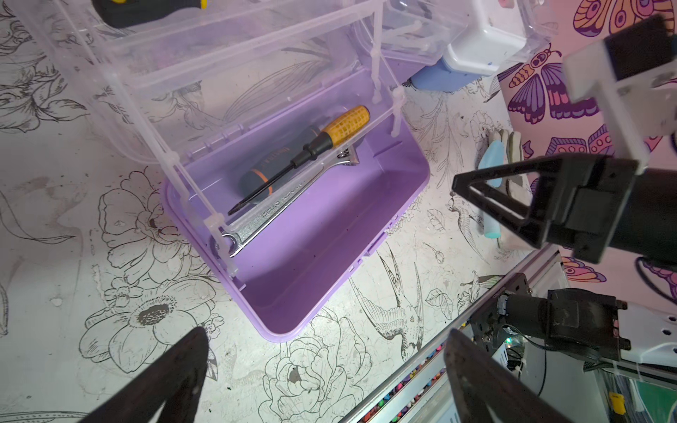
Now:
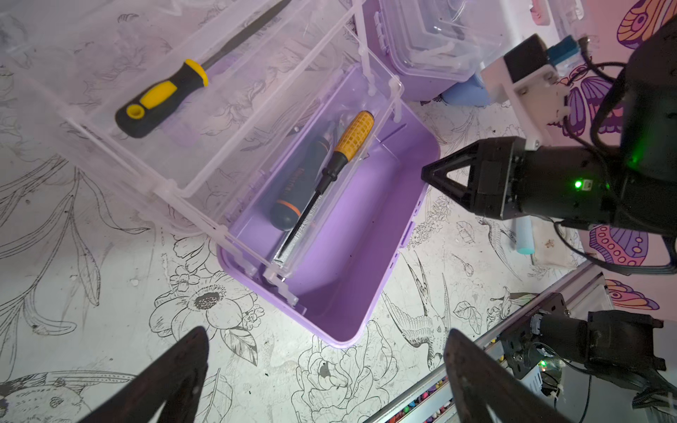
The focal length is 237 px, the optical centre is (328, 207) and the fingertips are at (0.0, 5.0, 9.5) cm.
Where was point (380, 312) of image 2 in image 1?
[353, 307]
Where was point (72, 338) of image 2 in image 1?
out of view
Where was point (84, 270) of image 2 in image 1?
out of view
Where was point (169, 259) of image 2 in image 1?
[102, 270]
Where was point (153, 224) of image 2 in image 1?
[79, 230]
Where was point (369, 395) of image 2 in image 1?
[342, 395]
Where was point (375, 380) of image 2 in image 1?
[348, 378]
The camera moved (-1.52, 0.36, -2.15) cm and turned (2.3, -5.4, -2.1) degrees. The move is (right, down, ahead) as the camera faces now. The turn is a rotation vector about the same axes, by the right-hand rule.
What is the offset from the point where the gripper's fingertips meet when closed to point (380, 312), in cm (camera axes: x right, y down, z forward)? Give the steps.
Match in image 1: (353, 307)
Lens distortion: small
Without the rotation = (353, 307) rotated by (-2.3, 5.4, 2.1) degrees = (373, 321)
Parallax in y = 321 - 312 = 9 px, too small to triangulate
Depth: about 32.0 cm
Right of the camera: about 7.1 cm
Down from the camera: about 13.3 cm
Offset = (right, down, depth) - fingertips = (7.1, 13.3, 32.0) - (0.0, 5.0, 9.5) = (7.1, 8.3, 22.5) cm
Between the fingers? no
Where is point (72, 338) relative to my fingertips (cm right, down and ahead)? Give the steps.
Match in image 1: out of view, so can't triangulate
Depth: about 20.1 cm
Right of the camera: about -21.7 cm
Down from the camera: about 10.5 cm
Offset = (right, down, depth) - fingertips = (-21.7, 10.5, 20.1) - (0.0, 5.0, 9.5) = (-21.7, 5.5, 10.6) cm
Between the fingers? no
